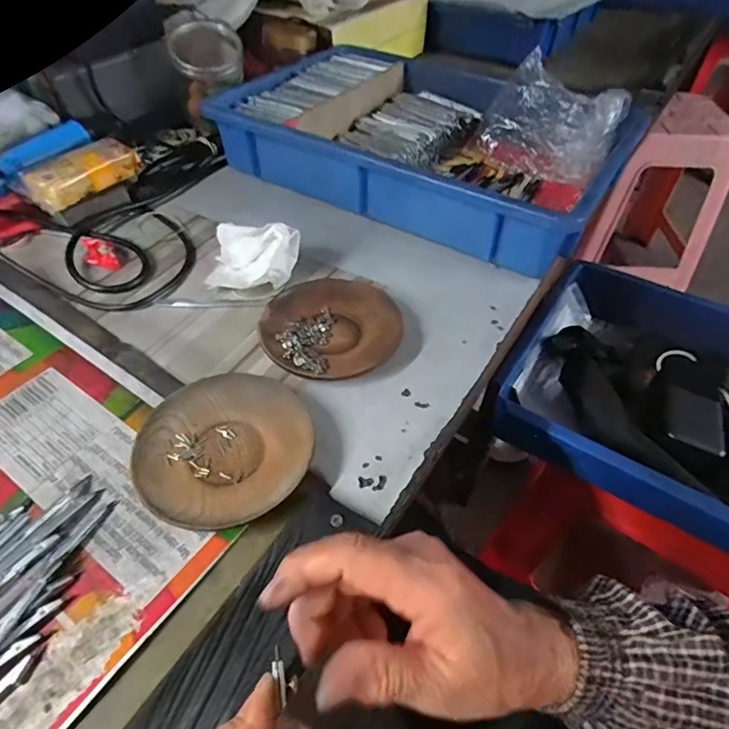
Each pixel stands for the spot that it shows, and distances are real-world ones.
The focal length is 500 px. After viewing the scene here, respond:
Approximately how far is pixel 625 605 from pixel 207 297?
38.7 cm

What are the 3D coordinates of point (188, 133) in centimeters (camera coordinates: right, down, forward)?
(-23.4, -30.7, 66.0)

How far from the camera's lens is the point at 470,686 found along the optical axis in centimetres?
20.2

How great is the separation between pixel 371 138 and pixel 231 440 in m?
0.429

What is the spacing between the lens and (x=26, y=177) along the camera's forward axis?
18.73 inches

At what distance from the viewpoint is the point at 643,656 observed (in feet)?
0.790

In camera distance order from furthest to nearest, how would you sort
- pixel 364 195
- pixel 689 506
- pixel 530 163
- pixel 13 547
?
pixel 530 163 → pixel 364 195 → pixel 689 506 → pixel 13 547

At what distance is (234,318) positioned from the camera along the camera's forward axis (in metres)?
0.433

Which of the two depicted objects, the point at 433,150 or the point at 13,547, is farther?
the point at 433,150

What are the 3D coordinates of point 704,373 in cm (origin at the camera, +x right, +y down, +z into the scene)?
(40.9, 1.0, 59.6)

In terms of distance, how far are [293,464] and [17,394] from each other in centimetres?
22.4

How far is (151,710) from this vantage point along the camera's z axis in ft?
0.771

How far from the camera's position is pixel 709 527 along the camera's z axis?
0.446 metres

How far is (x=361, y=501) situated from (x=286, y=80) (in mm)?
556

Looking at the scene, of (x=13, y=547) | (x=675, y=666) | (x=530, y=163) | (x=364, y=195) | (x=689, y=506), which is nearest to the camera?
(x=675, y=666)

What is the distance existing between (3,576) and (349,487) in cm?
19.8

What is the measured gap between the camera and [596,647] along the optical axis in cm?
23.5

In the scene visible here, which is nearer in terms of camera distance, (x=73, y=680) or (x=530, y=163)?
(x=73, y=680)

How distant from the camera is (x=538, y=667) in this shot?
0.220m

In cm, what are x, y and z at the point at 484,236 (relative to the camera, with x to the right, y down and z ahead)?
(11.3, -12.0, 46.7)

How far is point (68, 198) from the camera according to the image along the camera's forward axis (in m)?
0.487

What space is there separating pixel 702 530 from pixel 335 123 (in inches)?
22.98
